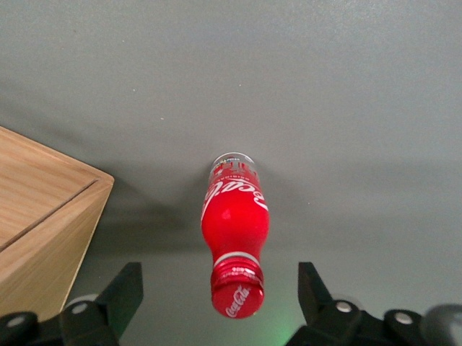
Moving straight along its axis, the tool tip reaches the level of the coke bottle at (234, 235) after 2.0 cm.
